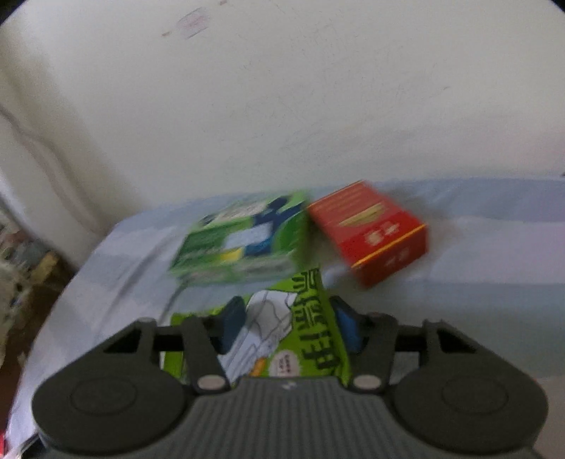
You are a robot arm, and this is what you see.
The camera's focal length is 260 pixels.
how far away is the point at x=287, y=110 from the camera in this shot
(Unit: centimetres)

I'd estimate 21.3 cm.

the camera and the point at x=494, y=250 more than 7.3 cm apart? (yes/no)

Yes.

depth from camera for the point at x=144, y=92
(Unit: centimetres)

Roughly 23.4 cm.

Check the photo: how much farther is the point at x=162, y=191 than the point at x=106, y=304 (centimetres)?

10.9 cm behind.

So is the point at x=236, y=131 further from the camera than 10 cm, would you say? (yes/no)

Yes.

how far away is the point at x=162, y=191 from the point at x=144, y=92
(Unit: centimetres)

My estimate is 16.7 cm.

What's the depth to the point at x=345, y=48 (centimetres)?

Estimated at 15.5 cm.

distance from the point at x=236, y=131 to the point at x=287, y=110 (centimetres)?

Best guess: 6.2 cm.

